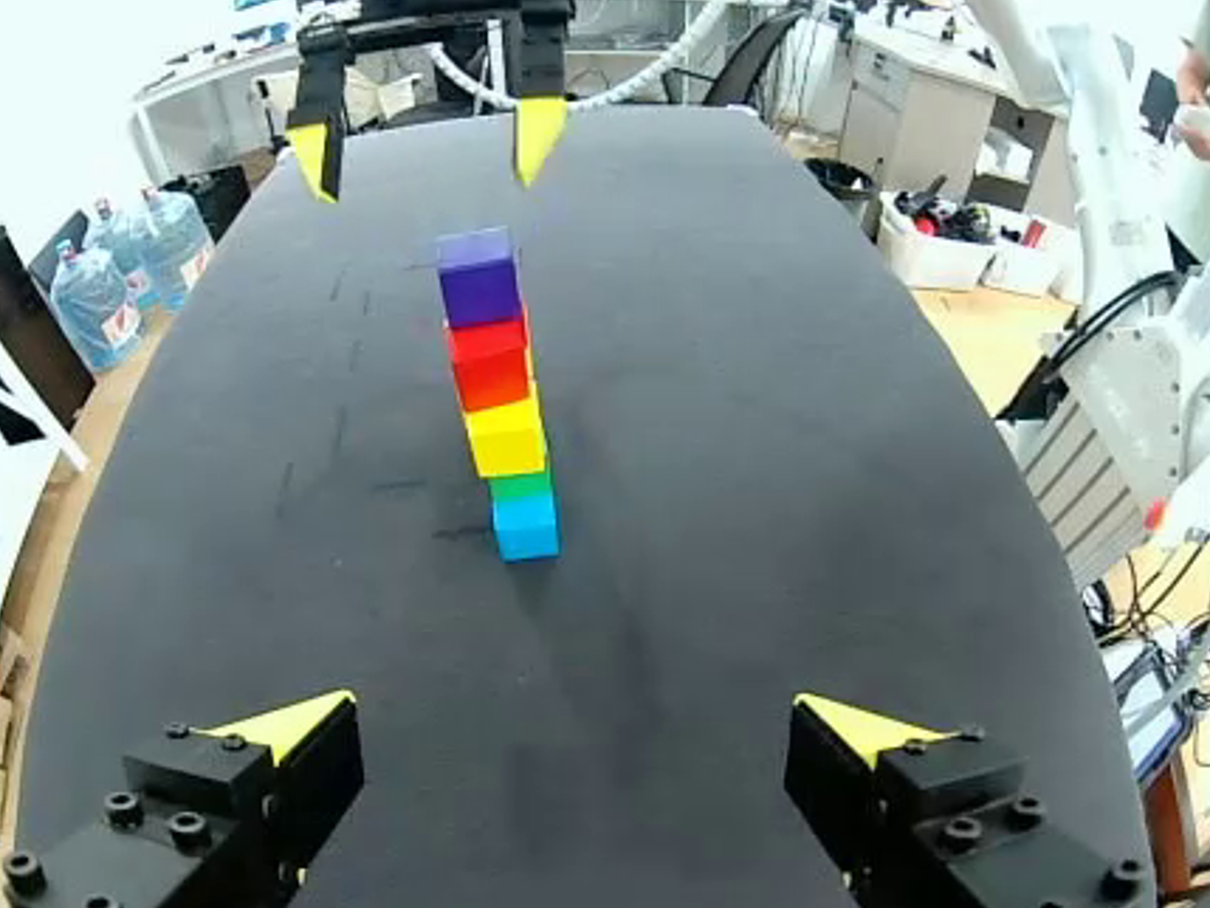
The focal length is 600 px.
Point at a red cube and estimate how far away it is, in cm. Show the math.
Location: (492, 348)
Edge pixels: (485, 326), (497, 404)
Size in pixels = sqrt((497 - 485)^2 + (404 - 326)^2) = 79 px
Real size: about 3.2 cm
Depth = focal length * real size / size in pixels = 600 * 3.2 / 79 = 24.3 cm
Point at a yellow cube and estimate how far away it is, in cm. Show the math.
Location: (503, 432)
Edge pixels: (469, 441), (541, 428)
Size in pixels = sqrt((541 - 469)^2 + (441 - 428)^2) = 73 px
Real size: about 3.1 cm
Depth = focal length * real size / size in pixels = 600 * 3.1 / 73 = 25.5 cm
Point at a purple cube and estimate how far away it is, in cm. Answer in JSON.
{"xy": [478, 274], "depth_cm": 21.6}
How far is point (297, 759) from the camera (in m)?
0.076
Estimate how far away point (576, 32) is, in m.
2.162
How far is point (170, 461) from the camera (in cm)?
36.3
